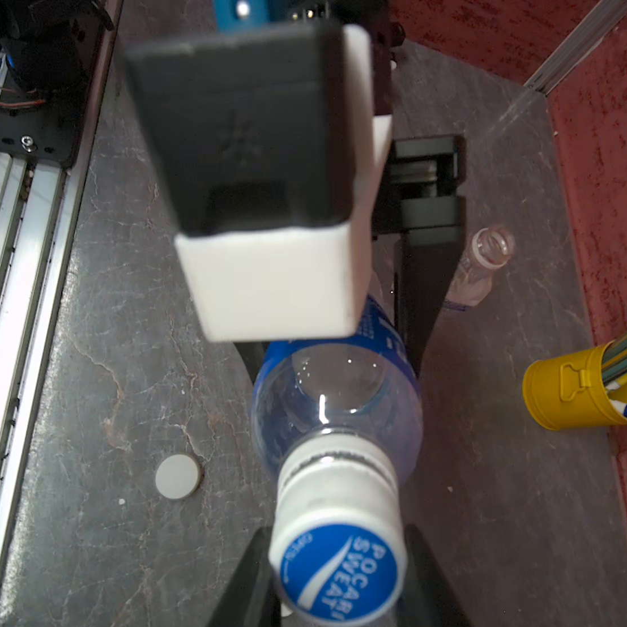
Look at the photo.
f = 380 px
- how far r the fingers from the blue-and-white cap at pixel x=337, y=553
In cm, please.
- 2.4 cm
